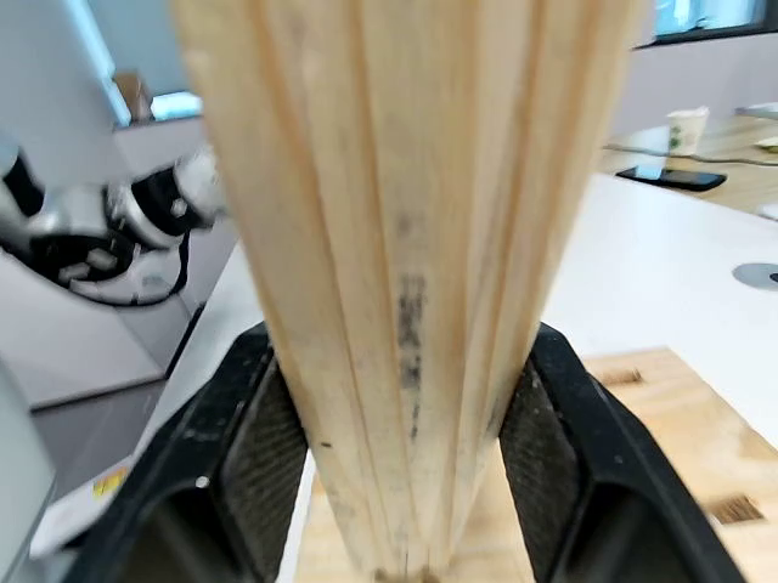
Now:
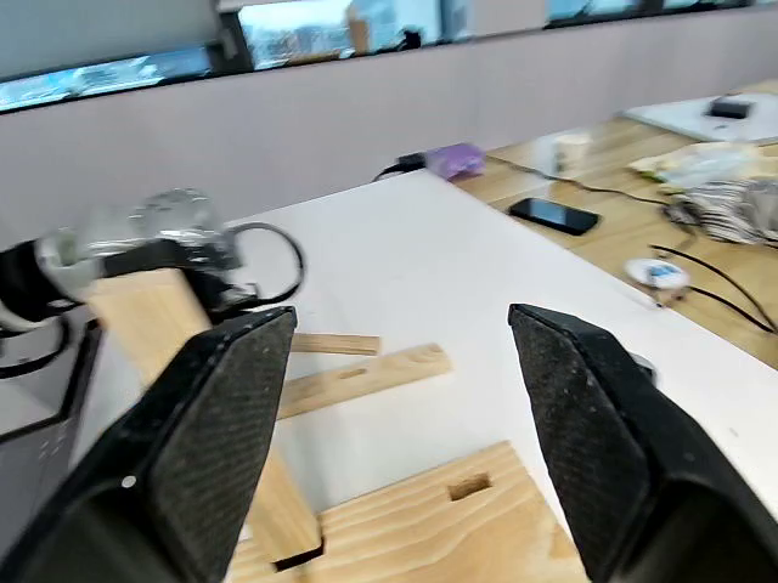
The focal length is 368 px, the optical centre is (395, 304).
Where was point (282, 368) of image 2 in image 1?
on the gripper
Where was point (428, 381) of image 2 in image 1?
hidden
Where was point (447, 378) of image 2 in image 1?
hidden
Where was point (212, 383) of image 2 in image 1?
on the gripper
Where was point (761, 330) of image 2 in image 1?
out of view
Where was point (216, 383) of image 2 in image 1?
on the gripper
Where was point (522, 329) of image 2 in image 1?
on the gripper
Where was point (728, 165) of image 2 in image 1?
out of view
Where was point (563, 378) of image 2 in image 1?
on the gripper
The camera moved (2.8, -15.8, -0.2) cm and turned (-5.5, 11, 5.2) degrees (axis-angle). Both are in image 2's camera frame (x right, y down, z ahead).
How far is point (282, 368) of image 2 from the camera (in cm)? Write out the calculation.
Match in image 1: it moves with the camera, so can't triangulate
Depth by eye ≈ 9.6 cm
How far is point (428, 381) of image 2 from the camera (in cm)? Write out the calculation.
Match in image 1: hidden, so can't triangulate
Depth by eye ≈ 42.6 cm
